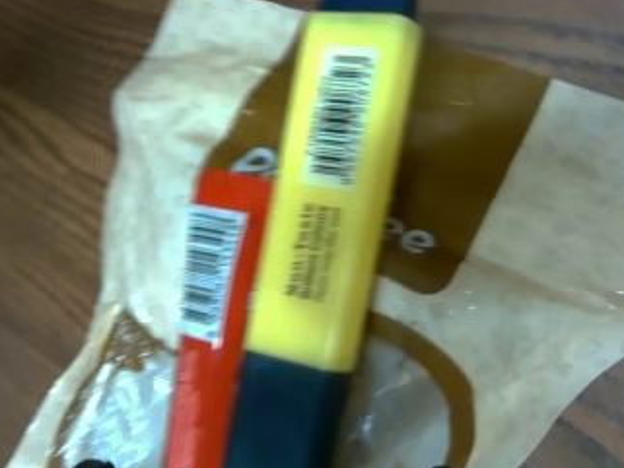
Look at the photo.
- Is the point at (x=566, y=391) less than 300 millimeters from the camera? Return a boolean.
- True
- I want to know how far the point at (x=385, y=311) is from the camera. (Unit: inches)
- ~5.6 inches.
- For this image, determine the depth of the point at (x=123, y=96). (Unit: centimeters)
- ~18.8 centimeters.
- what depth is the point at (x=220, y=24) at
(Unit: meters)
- ~0.190 meters.
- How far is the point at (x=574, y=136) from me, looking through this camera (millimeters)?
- ~152 millimeters.
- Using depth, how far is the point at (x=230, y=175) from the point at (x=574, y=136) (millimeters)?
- ~82 millimeters.
